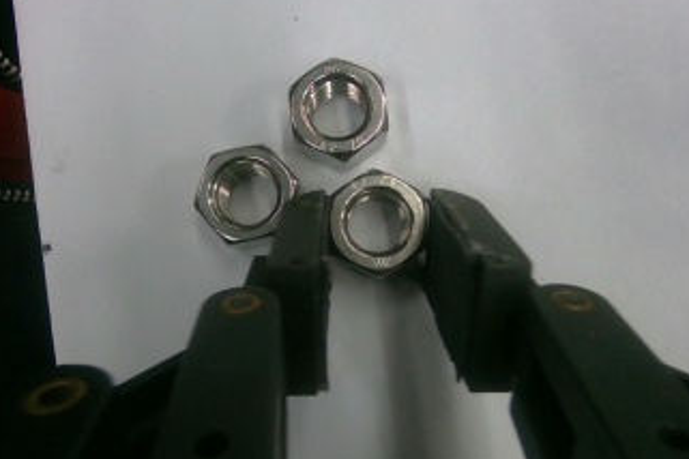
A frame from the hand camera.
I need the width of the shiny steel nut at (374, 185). around 1.8 centimetres
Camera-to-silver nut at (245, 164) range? around 10.2 centimetres
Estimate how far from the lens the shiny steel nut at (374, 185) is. around 9.2 centimetres
